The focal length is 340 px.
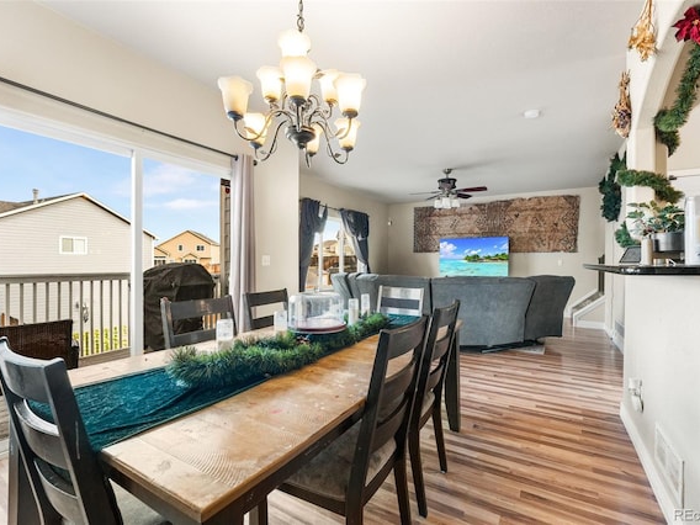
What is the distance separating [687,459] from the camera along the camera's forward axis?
1.35 meters

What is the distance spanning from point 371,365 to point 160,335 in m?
2.24

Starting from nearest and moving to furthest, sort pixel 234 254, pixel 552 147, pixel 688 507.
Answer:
1. pixel 688 507
2. pixel 234 254
3. pixel 552 147

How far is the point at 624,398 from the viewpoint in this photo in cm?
242

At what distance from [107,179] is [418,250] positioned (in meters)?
6.52

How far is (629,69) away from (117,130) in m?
3.54

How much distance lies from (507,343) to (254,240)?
326 cm

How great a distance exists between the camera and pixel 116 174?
2.62 metres

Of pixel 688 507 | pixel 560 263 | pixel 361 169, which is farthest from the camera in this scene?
pixel 560 263

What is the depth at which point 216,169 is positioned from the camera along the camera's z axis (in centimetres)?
316

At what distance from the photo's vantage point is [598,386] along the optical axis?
305 cm

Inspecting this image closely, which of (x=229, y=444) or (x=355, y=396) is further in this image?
(x=355, y=396)

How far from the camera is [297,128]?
5.88ft

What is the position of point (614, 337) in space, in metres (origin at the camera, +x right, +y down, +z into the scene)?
(3.58, 1.01, 4.48)

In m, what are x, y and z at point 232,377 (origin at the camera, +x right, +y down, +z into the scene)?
(-0.42, 0.41, 1.22)

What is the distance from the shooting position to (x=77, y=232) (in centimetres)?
250

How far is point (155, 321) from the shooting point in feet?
9.35

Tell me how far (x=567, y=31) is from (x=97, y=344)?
450 centimetres

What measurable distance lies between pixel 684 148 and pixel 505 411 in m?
2.94

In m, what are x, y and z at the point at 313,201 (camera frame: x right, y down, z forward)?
(-0.62, -1.05, 5.89)

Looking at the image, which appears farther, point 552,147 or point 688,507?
point 552,147

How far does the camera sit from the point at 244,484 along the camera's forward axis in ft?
2.23

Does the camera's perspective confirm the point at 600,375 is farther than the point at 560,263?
No
